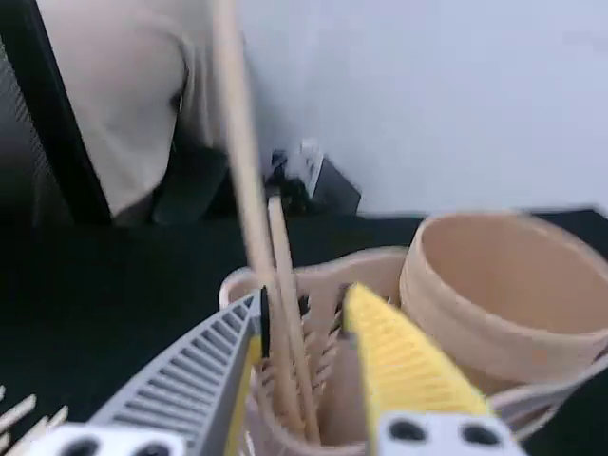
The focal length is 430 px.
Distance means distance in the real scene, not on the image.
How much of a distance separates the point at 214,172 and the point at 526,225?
0.433 m

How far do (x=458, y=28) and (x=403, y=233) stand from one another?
0.473 m

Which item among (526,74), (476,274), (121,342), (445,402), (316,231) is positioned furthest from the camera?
(526,74)

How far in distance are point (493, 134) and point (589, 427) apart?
502 millimetres

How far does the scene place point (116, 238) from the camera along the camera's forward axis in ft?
1.249

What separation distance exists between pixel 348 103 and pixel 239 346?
978 millimetres

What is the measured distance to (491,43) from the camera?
68.4 cm

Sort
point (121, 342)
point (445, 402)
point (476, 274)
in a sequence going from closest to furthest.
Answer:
point (445, 402), point (476, 274), point (121, 342)

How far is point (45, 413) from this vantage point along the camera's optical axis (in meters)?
0.266

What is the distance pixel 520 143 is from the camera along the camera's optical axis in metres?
0.665

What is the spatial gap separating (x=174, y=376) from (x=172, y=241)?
31.2cm

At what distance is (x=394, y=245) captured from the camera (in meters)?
0.436

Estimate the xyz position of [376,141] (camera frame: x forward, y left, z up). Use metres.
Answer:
(0.957, -0.168, 0.203)

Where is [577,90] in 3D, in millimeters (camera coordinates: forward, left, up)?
(584, -375, 192)

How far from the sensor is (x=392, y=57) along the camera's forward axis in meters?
0.877

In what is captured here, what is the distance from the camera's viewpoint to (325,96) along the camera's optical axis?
3.562 ft

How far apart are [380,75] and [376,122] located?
9.6cm

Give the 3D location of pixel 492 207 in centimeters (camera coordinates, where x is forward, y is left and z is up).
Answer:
(73.2, -32.5, 4.2)

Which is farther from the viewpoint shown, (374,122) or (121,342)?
(374,122)

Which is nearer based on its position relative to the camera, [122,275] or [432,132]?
[122,275]

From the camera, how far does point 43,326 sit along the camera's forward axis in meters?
0.308

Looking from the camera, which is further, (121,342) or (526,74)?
(526,74)

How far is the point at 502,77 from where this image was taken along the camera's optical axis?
67.5cm
